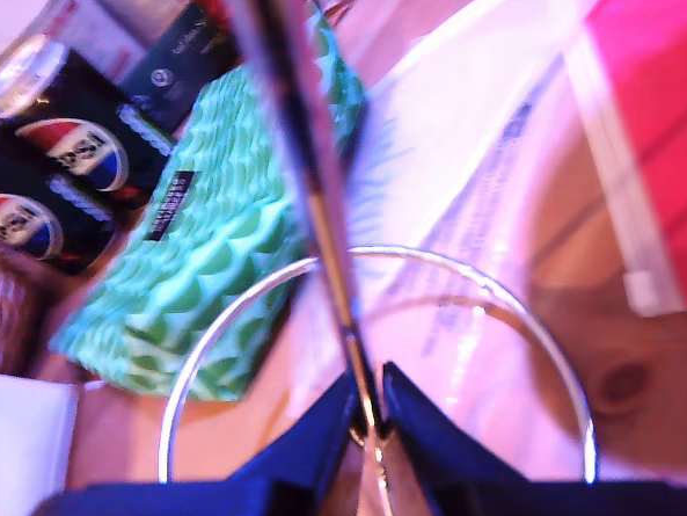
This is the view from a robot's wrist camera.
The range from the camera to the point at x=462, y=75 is 27 cm.
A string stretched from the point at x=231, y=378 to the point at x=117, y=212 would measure 20 cm.
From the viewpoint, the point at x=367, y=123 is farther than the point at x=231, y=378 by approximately 6 cm.
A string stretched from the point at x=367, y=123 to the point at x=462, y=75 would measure 6 cm.
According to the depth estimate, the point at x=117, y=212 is 38 cm from the camera.
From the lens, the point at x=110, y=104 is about 34 cm away.
